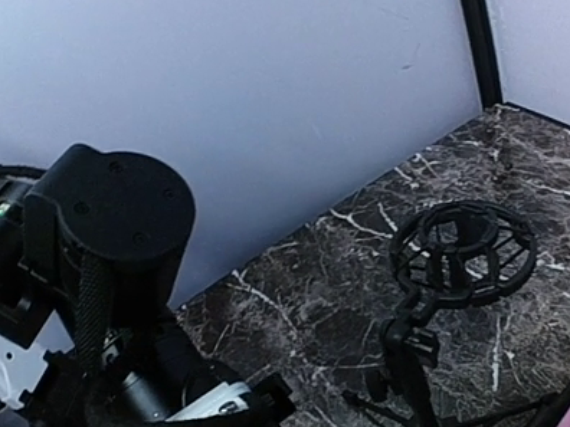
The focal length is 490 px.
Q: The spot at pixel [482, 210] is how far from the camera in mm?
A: Around 298 millimetres
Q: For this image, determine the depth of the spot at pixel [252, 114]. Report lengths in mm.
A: Around 650 millimetres
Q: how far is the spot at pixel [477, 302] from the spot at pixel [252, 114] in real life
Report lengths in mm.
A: Around 451 millimetres
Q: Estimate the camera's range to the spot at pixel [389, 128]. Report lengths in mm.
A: Around 755 millimetres
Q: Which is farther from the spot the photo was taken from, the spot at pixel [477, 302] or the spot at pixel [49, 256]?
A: The spot at pixel [477, 302]
